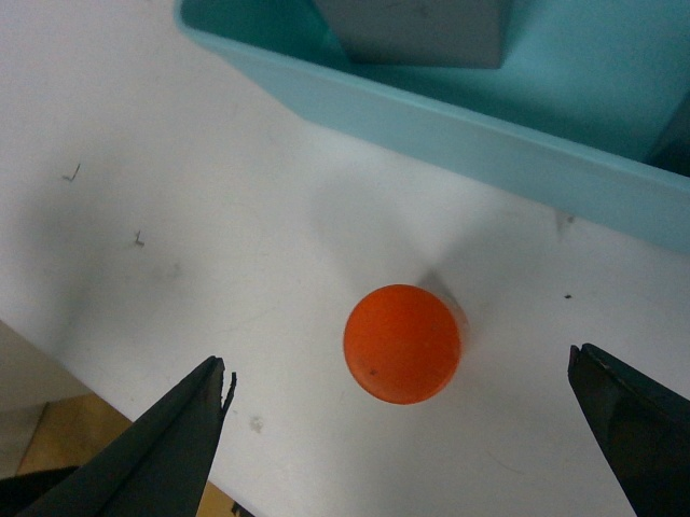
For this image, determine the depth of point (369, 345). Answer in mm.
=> 168 millimeters
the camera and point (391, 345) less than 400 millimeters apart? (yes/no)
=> yes
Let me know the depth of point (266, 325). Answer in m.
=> 0.271 meters
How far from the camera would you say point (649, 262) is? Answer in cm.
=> 21.2 centimeters
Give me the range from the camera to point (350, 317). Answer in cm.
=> 17.2 centimeters
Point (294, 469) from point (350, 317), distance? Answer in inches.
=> 5.3 inches
